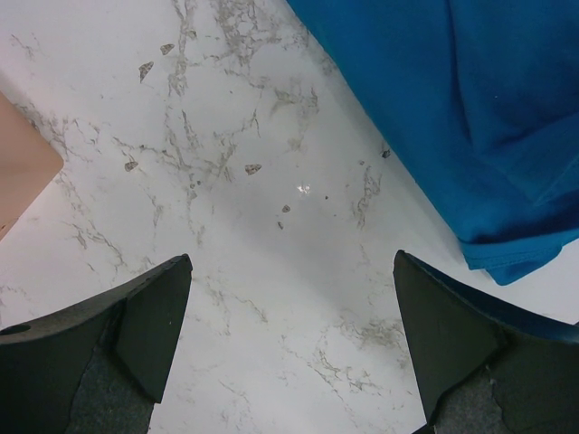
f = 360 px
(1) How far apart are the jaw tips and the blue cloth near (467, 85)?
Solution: 13.5 cm
